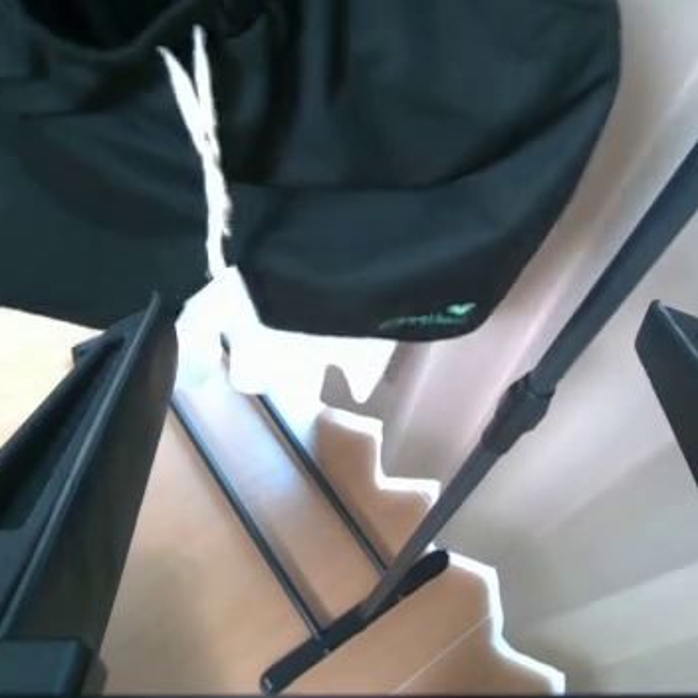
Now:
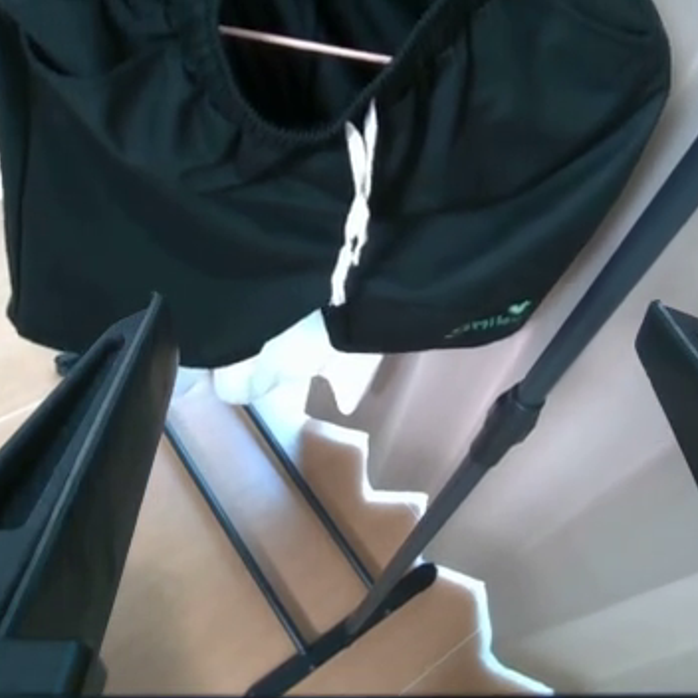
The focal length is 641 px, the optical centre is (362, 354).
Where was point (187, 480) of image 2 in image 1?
[202, 469]
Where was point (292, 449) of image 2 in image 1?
[306, 437]
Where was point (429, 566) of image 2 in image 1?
[441, 552]
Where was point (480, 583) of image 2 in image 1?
[492, 570]
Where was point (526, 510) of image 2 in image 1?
[537, 497]
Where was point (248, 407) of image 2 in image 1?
[263, 396]
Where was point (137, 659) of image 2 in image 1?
[154, 644]
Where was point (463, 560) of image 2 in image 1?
[474, 546]
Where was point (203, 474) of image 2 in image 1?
[218, 462]
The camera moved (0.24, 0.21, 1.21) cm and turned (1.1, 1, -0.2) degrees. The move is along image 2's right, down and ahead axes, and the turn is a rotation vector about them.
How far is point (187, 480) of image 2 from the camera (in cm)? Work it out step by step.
Same point in image 1: (202, 469)
Lens distortion: small
Without the rotation = (202, 469) rotated by (-1.1, -1, 0.2) degrees = (189, 482)
Shift in x = 189 - 187 = 2 px, too small to triangulate
Depth by eye: about 123.5 cm
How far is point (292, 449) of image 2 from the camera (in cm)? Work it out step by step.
Same point in image 1: (306, 437)
Lens distortion: small
Without the rotation = (306, 437) rotated by (-1.1, -1, 0.2) degrees = (294, 449)
Shift in x = 294 - 292 = 2 px, too small to triangulate
Depth by eye: about 132.5 cm
